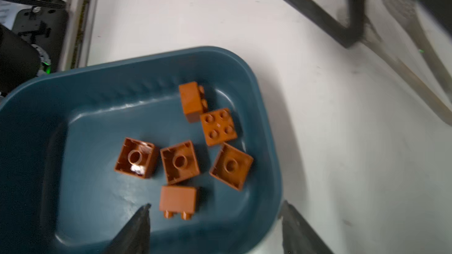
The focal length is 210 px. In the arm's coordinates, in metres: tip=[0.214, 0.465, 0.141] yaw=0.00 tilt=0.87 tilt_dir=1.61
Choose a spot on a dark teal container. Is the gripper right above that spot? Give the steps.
Dark teal container: at (18, 171)
Spot straight below the gripper: (221, 201)
Error right in the image ≈ -0.192 m
Error up in the image ≈ 0.026 m
Image right, in the arm's axes = (cos(yaw), sin(yaw)) = (cos(0.00), sin(0.00)) = (1.000, 0.000)
Image up, in the arm's axes = (-sin(yaw), cos(yaw)) = (0.000, 1.000)
Move = error right · image right + error up · image up = -0.192 · (1.000, 0.000) + 0.026 · (0.000, 1.000) = (-0.192, 0.026) m
Goal = tip + move = (0.214, 0.465) + (-0.192, 0.026) = (0.022, 0.491) m
Distance to move = √((-0.192)² + 0.026²) = 0.194 m
Lined up (within 0.02 m)? 0.194 ≥ 0.02, so no
